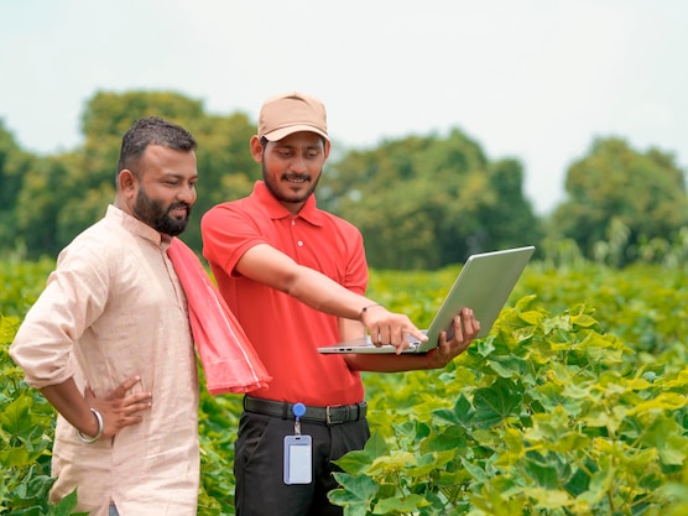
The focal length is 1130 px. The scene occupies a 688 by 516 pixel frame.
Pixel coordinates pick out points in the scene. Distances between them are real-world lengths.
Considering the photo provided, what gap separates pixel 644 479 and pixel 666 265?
24.6 metres

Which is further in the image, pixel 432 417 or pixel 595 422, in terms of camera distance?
pixel 432 417

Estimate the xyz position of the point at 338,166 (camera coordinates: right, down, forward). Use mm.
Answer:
(-381, -6260, 77252)

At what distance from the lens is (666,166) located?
77116 millimetres

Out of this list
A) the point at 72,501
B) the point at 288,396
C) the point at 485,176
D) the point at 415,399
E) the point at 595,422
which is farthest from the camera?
the point at 485,176

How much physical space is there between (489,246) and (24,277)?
5726 centimetres

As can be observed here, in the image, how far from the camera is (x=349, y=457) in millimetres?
2852

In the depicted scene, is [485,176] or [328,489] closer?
[328,489]

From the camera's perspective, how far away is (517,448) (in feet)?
7.94

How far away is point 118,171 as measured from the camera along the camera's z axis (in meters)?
2.95

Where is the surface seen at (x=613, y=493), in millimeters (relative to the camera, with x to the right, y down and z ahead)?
(541, 472, 2268)

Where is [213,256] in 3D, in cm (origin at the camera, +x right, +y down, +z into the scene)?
(-38, 0, 330)

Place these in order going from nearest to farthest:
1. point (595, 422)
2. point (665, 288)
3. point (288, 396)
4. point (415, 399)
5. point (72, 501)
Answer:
1. point (595, 422)
2. point (72, 501)
3. point (288, 396)
4. point (415, 399)
5. point (665, 288)

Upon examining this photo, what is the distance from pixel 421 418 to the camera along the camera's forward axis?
131 inches

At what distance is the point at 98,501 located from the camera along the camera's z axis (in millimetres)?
2822

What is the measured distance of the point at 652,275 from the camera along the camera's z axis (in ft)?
66.0

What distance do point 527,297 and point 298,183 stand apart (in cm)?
75

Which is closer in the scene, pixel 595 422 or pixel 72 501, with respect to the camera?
pixel 595 422

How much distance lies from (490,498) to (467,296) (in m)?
0.75

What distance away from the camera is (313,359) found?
3.33m

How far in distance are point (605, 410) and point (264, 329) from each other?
1207 millimetres

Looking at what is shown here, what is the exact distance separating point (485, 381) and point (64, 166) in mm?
58566

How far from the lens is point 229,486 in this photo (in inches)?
164
